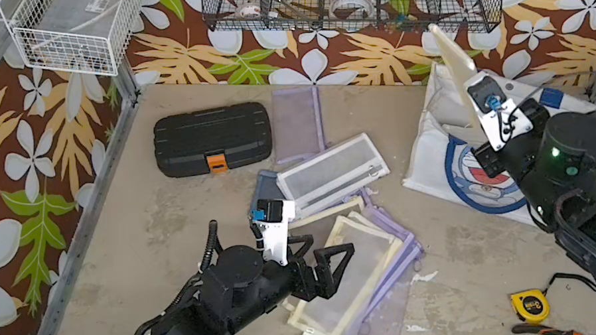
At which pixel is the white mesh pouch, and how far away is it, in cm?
(354, 163), 104.6 cm
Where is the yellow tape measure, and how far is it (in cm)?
(533, 306), 86.3 cm
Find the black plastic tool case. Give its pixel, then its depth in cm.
(208, 140), 105.0 cm
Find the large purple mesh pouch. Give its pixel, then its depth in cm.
(378, 332), 86.0 cm
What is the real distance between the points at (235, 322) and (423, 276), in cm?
42.4
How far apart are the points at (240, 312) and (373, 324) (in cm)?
33.0
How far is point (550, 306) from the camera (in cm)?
87.3
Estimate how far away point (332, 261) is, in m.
0.946
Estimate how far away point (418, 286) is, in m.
0.913
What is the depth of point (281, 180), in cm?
100.2
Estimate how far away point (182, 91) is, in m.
1.248
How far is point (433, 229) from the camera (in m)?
0.995
